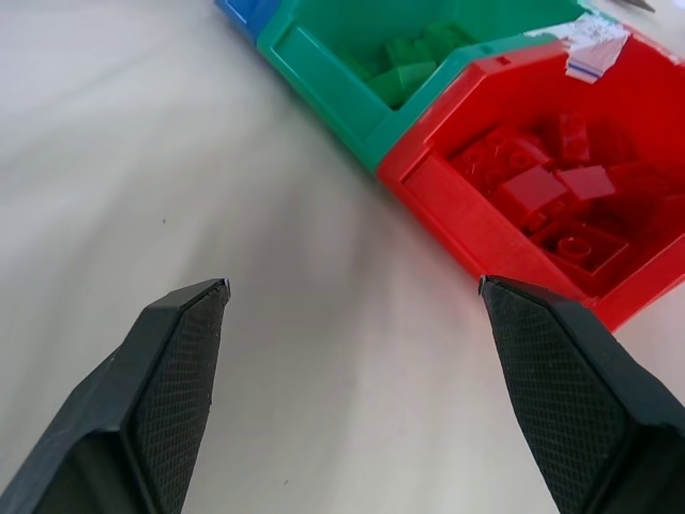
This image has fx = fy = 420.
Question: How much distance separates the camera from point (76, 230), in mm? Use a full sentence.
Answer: In camera coordinates, point (76, 230) has a depth of 188 mm.

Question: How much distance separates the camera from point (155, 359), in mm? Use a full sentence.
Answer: In camera coordinates, point (155, 359) has a depth of 64 mm.

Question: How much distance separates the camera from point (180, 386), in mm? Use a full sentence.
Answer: In camera coordinates, point (180, 386) has a depth of 70 mm.

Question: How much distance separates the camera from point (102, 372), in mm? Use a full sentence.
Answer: In camera coordinates, point (102, 372) has a depth of 63 mm.

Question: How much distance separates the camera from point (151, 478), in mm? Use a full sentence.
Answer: In camera coordinates, point (151, 478) has a depth of 61 mm.

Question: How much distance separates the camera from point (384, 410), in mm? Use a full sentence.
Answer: In camera coordinates, point (384, 410) has a depth of 168 mm.

